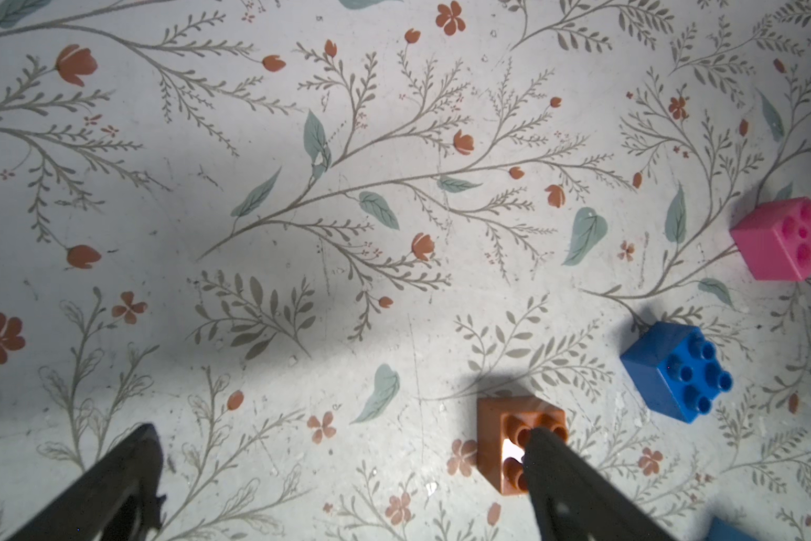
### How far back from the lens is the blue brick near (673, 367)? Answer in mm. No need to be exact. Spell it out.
One hundred sixty-four millimetres

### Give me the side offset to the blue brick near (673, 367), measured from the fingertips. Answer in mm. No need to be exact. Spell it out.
Right one hundred forty-nine millimetres

